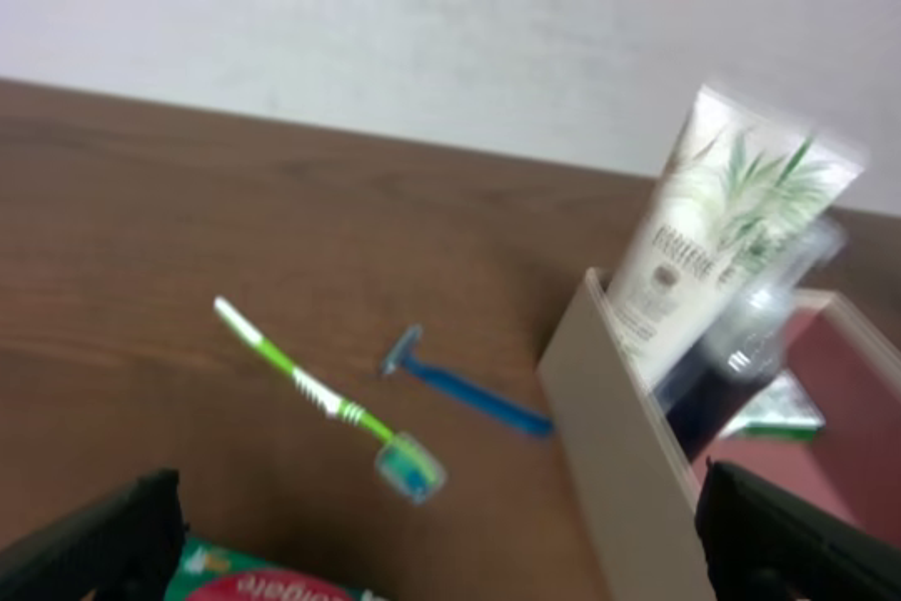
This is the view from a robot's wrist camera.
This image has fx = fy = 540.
To reach the toothpaste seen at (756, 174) from the image centre, should the gripper move away from or towards the image's left edge? Answer: Away from.
If someone accidentally deleted half the image and the toothpaste survived, which half went, right or left? Answer: Left.
